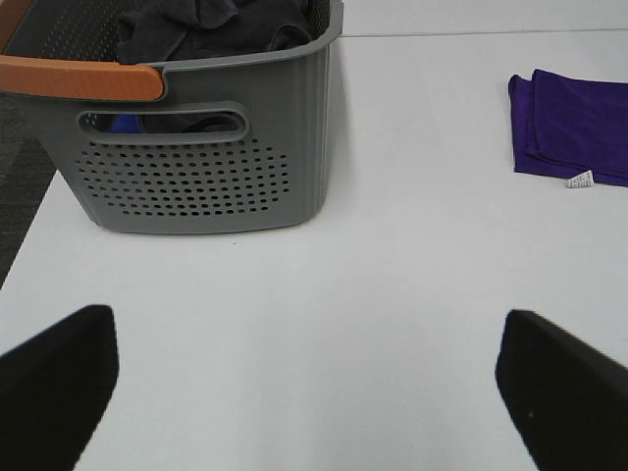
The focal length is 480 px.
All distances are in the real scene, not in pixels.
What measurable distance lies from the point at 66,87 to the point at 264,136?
5.16 inches

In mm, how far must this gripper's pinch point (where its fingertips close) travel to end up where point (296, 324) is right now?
280

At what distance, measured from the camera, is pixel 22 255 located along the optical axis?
454 mm

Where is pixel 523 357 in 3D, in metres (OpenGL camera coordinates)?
(0.048, -0.032, -0.110)

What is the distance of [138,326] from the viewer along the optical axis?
15.73 inches

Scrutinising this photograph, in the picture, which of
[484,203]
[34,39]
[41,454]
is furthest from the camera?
[484,203]

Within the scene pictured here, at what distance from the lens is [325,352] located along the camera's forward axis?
377 millimetres

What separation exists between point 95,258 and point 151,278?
0.061 meters

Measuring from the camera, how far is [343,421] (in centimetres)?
34.4

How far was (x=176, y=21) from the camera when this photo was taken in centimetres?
45.6

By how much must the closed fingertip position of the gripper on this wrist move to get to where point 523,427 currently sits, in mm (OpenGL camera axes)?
(48, -16, 10)

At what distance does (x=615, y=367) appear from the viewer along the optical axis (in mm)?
91

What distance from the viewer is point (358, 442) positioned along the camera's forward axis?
13.12 inches

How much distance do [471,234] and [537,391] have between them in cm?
35.3

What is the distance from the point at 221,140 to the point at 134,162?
7.4 cm

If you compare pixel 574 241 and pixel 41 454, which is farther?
pixel 574 241

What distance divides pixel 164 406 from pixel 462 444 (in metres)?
0.211

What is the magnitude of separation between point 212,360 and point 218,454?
6.9 centimetres

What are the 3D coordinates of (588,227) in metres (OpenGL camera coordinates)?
(0.250, -0.012, -0.443)

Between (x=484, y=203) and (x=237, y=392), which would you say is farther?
(x=484, y=203)

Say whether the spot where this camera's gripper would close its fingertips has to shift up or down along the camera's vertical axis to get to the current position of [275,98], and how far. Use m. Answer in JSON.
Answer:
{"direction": "up", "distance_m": 0.110}

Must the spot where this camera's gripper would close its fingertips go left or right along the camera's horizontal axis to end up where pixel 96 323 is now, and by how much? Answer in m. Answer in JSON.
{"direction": "left", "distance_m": 0.048}

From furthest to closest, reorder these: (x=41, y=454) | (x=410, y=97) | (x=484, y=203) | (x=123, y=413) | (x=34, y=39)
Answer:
(x=410, y=97) > (x=484, y=203) > (x=34, y=39) > (x=123, y=413) > (x=41, y=454)

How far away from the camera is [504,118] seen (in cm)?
54.3

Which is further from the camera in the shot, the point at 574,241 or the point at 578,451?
the point at 574,241

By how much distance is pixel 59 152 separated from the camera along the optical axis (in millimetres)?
370

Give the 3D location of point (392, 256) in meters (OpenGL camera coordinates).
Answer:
(0.071, -0.038, -0.431)
